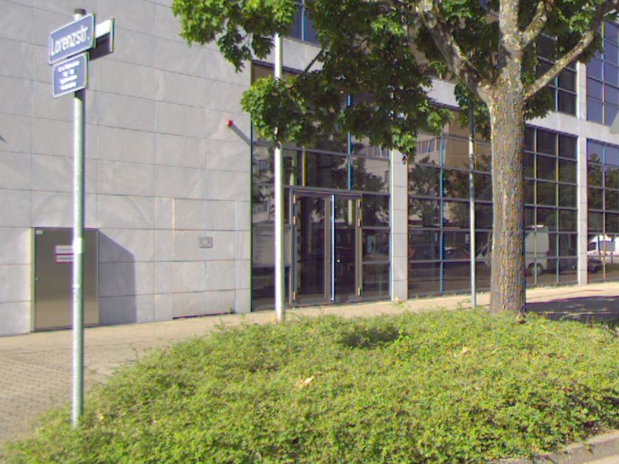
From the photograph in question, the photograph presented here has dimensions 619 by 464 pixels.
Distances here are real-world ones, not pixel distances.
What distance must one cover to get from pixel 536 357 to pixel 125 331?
7897 mm

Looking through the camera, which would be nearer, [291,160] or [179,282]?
[179,282]

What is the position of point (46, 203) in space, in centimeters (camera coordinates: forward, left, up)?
(1417, 438, 48)

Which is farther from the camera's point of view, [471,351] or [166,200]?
[166,200]

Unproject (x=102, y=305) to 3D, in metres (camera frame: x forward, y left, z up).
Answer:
(14.85, 3.65, -1.28)

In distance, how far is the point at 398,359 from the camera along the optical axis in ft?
22.1

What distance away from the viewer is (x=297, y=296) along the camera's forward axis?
1811 centimetres

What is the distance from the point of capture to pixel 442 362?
6442mm

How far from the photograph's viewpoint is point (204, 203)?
53.6 ft

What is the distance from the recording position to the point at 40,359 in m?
9.52

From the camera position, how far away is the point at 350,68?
444 inches

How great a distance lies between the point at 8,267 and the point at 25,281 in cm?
36

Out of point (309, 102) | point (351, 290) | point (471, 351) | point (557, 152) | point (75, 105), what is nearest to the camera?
point (75, 105)

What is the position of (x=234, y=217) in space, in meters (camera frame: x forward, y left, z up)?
(16.83, 1.49, 0.30)

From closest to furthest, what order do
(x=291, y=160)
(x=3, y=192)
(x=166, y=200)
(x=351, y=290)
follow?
(x=3, y=192)
(x=166, y=200)
(x=351, y=290)
(x=291, y=160)

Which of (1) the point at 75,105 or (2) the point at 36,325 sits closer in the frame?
(1) the point at 75,105

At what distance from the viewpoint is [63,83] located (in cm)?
489

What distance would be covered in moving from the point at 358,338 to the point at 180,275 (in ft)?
29.8

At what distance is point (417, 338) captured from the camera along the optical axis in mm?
7155

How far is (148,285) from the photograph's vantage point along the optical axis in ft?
50.7

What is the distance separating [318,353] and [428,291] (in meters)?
15.4

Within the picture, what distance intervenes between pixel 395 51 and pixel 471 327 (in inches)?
165

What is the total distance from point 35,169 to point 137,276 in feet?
8.64
